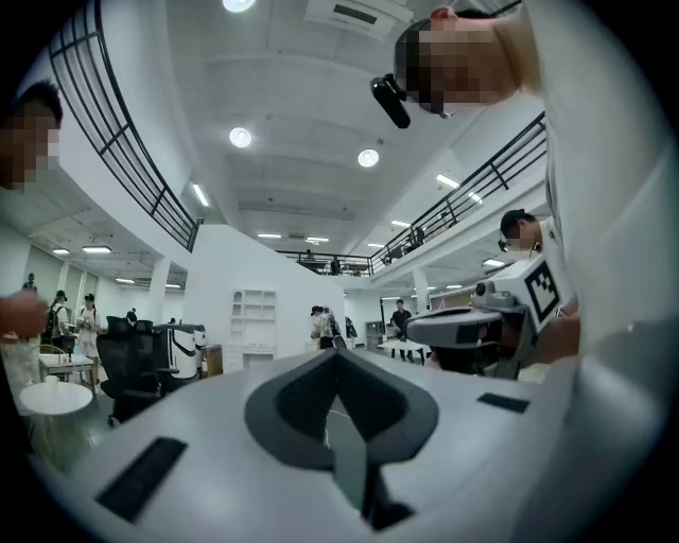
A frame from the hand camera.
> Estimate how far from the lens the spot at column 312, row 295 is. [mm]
3632
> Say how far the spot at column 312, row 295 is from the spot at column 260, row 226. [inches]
204.2
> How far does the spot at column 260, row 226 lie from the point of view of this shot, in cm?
691.3
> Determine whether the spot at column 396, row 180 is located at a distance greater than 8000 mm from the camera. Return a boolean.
False
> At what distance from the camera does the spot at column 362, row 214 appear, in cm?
666.9
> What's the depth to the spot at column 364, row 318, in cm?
635.3
